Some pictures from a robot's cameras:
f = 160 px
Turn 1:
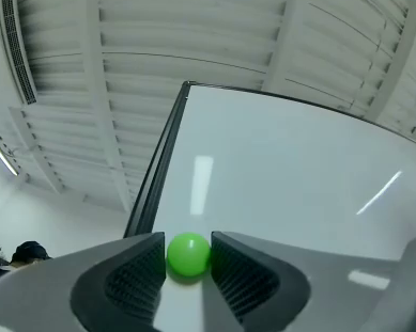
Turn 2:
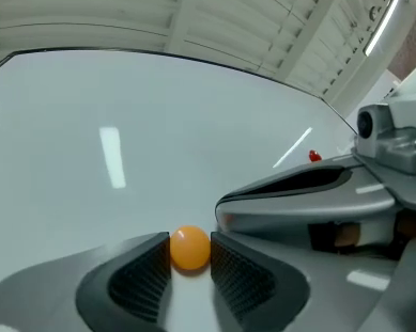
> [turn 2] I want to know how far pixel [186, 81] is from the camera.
0.270 m
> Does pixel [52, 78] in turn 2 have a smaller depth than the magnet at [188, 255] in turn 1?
no
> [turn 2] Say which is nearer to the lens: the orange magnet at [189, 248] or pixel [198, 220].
the orange magnet at [189, 248]
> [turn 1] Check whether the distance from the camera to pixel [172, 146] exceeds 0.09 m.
yes
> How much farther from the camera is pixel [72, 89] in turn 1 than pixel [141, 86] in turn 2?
1.158 m
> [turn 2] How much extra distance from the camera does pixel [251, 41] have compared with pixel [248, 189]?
1.358 m
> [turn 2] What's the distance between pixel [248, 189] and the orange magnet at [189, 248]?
0.057 m
